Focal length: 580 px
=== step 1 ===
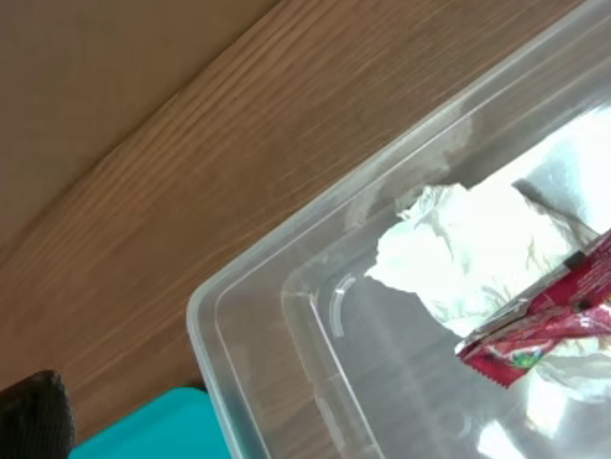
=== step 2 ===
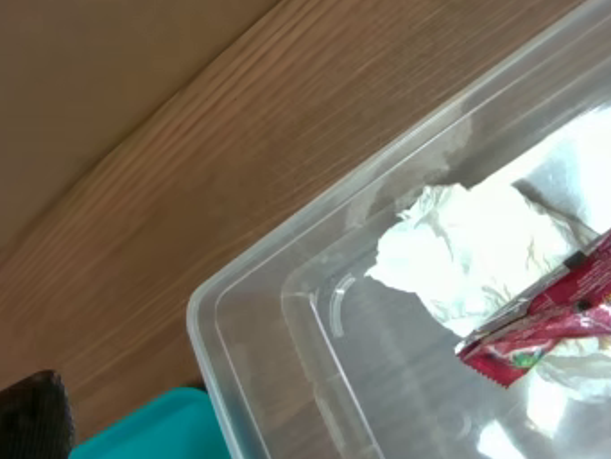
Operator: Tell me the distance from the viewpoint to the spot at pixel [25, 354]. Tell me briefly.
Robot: The spot at pixel [25, 354] lies at roughly 0.563 m from the camera.
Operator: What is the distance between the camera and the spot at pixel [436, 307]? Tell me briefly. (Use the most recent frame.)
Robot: The range from the camera to the spot at pixel [436, 307] is 0.316 m.
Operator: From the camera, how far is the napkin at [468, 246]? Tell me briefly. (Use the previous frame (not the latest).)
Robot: The napkin at [468, 246] lies at roughly 0.296 m from the camera.
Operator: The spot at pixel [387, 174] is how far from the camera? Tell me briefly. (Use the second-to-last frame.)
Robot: The spot at pixel [387, 174] is at a depth of 0.275 m.
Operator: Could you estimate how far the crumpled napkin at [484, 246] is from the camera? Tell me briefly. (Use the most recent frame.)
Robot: The camera sees the crumpled napkin at [484, 246] at a depth of 0.291 m.
